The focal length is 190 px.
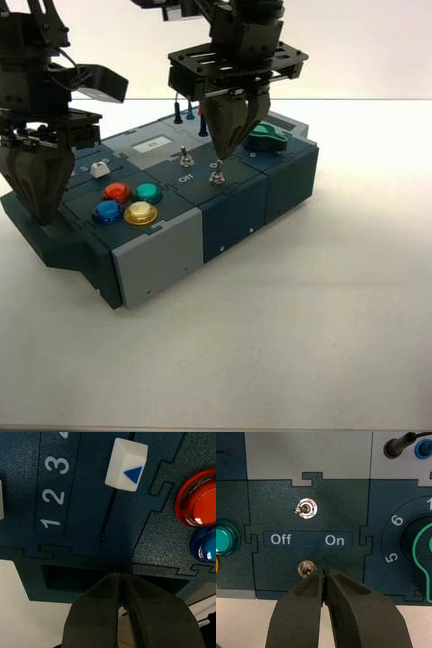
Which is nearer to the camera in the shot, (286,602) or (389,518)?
(286,602)

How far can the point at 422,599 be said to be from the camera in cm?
17.4

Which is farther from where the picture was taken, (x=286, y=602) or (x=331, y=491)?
(x=331, y=491)

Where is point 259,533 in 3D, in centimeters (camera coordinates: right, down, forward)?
(-5.6, -0.6, 16.2)

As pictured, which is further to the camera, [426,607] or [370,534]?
[426,607]

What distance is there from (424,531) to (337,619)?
87 mm

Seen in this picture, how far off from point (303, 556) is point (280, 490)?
0.06 metres

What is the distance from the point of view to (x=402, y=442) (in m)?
0.12

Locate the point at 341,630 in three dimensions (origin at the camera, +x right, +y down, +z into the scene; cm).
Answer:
(0.9, 4.9, 10.4)

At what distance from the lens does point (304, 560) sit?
16.7 cm

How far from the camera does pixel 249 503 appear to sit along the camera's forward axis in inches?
6.15

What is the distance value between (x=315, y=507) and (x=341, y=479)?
3.0cm

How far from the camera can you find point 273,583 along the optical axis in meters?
0.17

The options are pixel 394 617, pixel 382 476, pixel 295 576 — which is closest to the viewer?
pixel 394 617

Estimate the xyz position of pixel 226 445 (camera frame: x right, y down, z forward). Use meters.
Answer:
(-0.077, -0.075, 0.145)

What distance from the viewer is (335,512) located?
0.16 metres

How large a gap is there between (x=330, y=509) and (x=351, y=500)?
0.059 ft

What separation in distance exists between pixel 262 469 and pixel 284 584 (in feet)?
0.33

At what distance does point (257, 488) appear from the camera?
153 millimetres

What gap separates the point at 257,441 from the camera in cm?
14.5

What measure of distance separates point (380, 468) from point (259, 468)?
0.10 m

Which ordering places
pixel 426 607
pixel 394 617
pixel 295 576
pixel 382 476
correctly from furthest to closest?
pixel 426 607, pixel 295 576, pixel 382 476, pixel 394 617

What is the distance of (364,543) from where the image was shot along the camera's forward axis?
0.16 metres
